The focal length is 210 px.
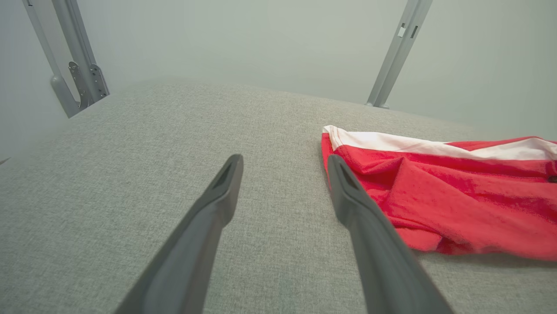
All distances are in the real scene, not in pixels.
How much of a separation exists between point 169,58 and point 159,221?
2.129 feet

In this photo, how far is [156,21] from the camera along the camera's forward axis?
588 mm

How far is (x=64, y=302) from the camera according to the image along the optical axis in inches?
4.73

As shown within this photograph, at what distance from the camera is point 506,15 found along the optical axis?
1.827 feet

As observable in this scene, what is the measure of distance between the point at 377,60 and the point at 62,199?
77.0cm

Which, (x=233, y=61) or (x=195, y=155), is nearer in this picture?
(x=195, y=155)

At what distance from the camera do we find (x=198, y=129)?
0.859ft

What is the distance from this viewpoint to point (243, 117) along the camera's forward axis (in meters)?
0.293

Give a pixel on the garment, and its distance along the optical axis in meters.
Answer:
[456,200], 0.184 meters

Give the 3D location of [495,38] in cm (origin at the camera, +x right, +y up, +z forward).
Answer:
(64.9, 33.7, 60.1)

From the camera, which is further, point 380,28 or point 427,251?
point 380,28

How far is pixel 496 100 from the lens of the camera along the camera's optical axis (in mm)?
746

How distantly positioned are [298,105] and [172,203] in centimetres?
23.9

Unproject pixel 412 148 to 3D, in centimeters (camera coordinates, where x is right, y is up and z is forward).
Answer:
(15.3, 0.2, 24.3)

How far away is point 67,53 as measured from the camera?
22.70 inches

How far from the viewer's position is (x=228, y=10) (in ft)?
1.887

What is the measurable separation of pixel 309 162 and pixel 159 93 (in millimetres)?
259

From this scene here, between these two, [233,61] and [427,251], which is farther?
[233,61]
